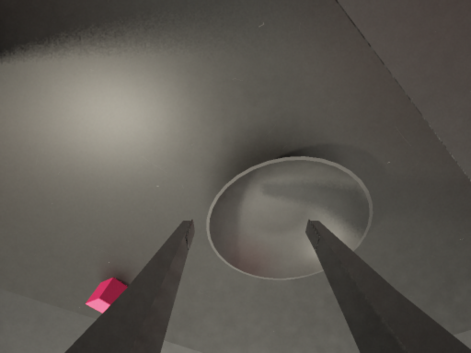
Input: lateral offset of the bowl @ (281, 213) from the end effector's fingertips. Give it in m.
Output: Looks like 0.046 metres right.
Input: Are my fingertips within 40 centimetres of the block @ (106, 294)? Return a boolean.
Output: true
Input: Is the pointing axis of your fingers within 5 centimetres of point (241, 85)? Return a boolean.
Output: false
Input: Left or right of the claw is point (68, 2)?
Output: My answer: left.
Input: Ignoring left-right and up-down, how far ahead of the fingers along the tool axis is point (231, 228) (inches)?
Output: 2.3 inches in the pointing direction.
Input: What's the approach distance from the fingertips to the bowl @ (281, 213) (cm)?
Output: The bowl @ (281, 213) is 6.7 centimetres ahead.
